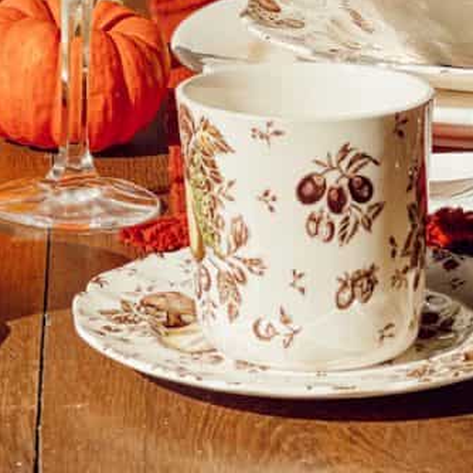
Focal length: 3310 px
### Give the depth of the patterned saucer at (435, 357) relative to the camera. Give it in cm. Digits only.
100.0

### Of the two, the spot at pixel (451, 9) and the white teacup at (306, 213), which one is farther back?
spot at pixel (451, 9)

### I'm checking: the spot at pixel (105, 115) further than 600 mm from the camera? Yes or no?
yes

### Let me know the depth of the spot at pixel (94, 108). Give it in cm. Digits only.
122.7

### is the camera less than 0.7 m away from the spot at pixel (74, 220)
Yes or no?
no

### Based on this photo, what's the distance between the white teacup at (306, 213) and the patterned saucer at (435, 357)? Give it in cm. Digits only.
6.0

